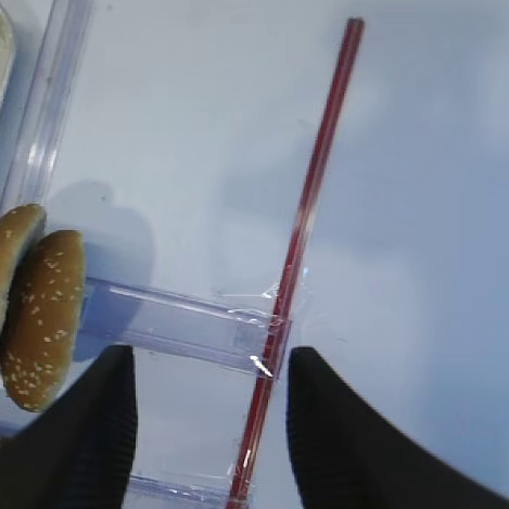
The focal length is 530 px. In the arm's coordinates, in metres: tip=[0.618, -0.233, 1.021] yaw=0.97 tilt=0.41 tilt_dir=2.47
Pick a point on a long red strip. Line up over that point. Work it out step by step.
Long red strip: pixel (276, 344)
Going straight down, the gripper lands at: (198, 304)
Gap right in the picture ≈ 0.049 m
Gap up in the picture ≈ -0.025 m
Picture right, in the arm's axes = (cos(yaw), sin(yaw)) = (cos(0.97), sin(0.97)) = (0.565, 0.825)
Picture up, in the arm's axes = (-sin(yaw), cos(yaw)) = (-0.825, 0.565)
Move = gap right × picture right + gap up × picture up = 0.049 × (0.565, 0.825) + (-0.025) × (-0.825, 0.565) = (0.048, 0.026) m
Target = tip + move = (0.618, -0.233) + (0.048, 0.026) = (0.666, -0.207) m
Length of the move = √(0.048² + 0.026²) = 0.055 m
Lined up before moving (within 0.02 m)? 0.055 ≥ 0.02, so no
